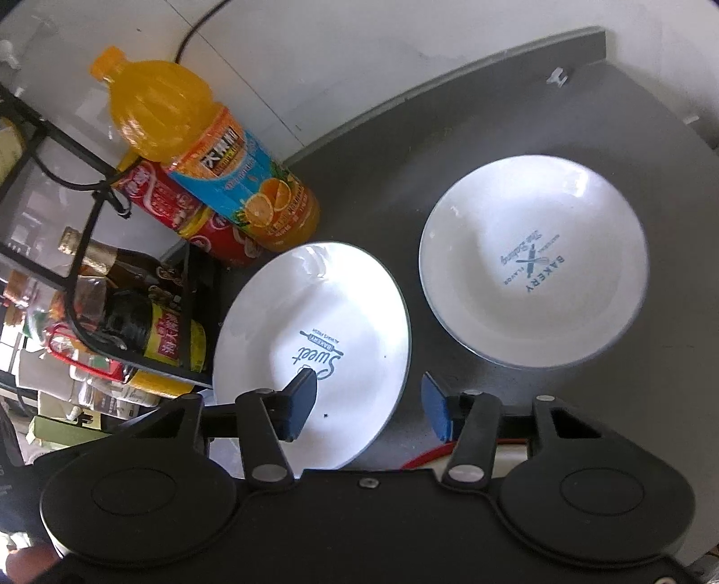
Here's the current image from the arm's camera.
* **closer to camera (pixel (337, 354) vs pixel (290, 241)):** pixel (337, 354)
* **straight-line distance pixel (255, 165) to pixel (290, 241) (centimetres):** 10
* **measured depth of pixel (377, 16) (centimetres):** 23
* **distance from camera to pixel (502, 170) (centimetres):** 25
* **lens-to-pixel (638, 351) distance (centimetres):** 18
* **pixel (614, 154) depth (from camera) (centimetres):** 23
